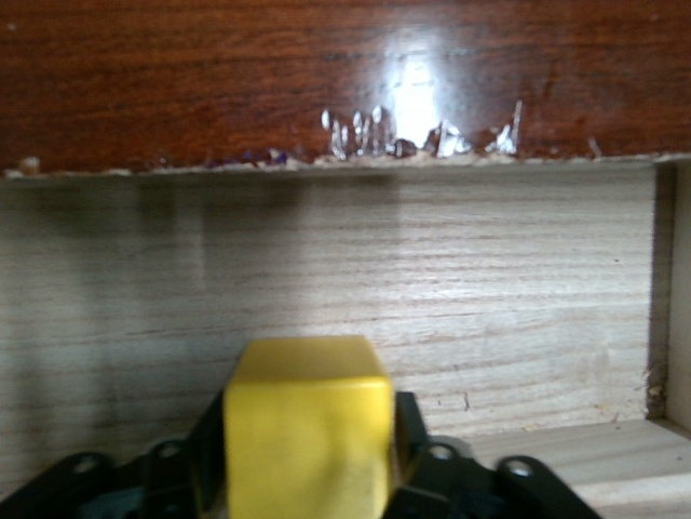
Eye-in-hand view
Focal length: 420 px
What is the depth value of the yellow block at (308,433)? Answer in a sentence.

The range from the camera to the yellow block at (308,433) is 0.120 m.

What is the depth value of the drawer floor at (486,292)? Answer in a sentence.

The range from the camera to the drawer floor at (486,292) is 0.176 m.

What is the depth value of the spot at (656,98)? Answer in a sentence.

The range from the camera to the spot at (656,98) is 0.084 m.

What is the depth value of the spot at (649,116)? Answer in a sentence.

The range from the camera to the spot at (649,116) is 0.084 m.

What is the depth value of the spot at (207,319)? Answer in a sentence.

The range from the camera to the spot at (207,319) is 0.163 m.

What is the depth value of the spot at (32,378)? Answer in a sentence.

The range from the camera to the spot at (32,378) is 0.157 m.

